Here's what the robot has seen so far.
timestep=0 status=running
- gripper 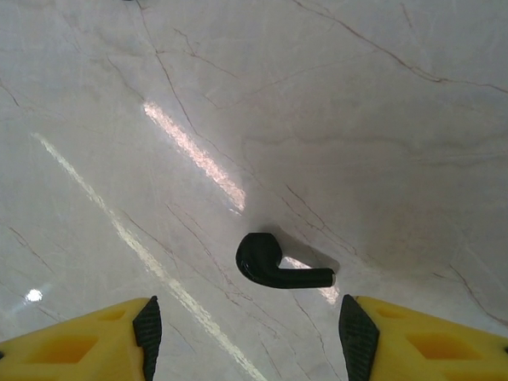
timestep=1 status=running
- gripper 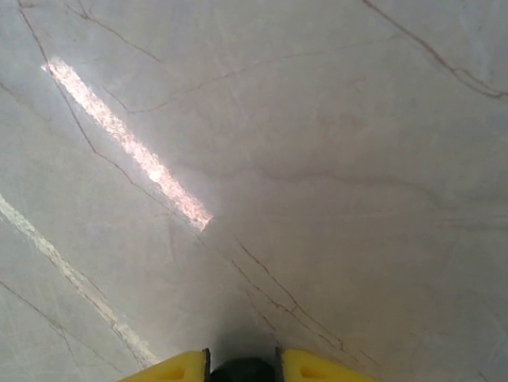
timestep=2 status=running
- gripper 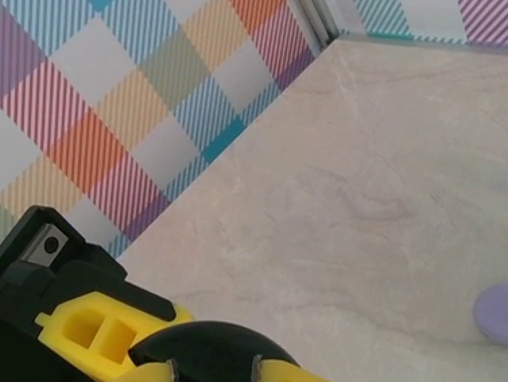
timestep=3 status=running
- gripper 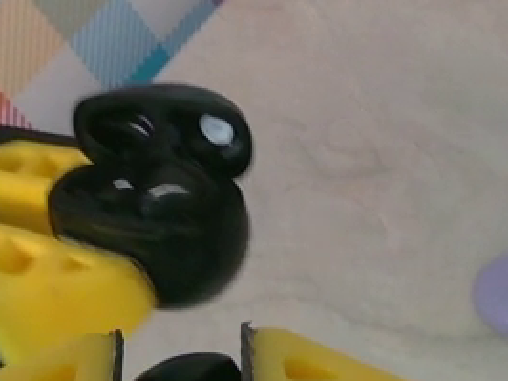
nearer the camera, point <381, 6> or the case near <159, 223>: case near <159, 223>
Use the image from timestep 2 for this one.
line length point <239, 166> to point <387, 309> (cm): 32
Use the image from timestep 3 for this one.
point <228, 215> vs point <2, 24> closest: point <228, 215>
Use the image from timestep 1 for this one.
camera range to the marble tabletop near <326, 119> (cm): 7
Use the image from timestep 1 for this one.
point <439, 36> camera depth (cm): 7
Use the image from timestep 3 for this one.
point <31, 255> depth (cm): 17
